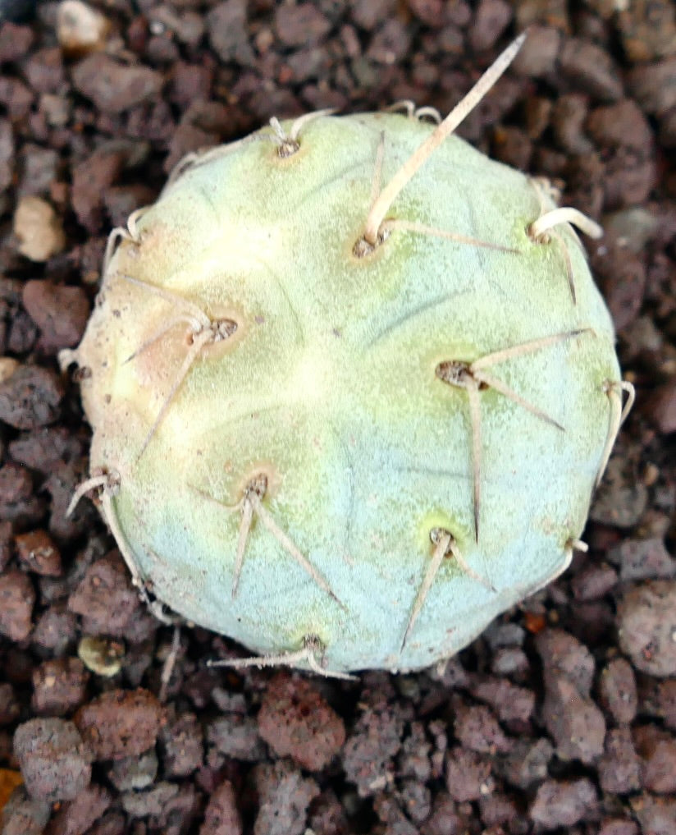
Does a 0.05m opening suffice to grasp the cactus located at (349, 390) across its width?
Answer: yes
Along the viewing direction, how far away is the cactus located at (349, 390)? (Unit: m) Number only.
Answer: 0.076
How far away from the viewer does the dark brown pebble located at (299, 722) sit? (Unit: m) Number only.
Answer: 0.094
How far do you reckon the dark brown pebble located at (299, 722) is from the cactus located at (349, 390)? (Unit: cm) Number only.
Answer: 3.0
